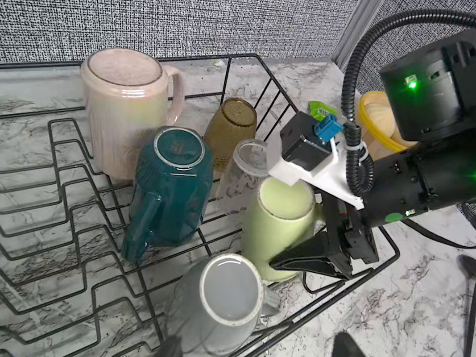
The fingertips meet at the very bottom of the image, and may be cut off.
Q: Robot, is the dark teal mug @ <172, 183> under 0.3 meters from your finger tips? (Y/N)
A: Y.
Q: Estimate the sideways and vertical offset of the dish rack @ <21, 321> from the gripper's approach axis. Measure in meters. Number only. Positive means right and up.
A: [-0.212, -0.145]
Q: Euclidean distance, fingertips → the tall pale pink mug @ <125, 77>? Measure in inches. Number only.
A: 10.8
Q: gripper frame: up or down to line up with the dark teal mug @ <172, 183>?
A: down
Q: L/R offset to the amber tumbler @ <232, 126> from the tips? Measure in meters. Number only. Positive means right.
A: -0.024
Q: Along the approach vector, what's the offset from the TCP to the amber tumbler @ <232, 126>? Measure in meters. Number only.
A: 0.297
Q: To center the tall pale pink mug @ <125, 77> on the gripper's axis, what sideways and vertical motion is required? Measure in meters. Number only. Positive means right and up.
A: [-0.125, 0.038]
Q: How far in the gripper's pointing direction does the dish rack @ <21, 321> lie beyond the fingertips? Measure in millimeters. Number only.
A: 127
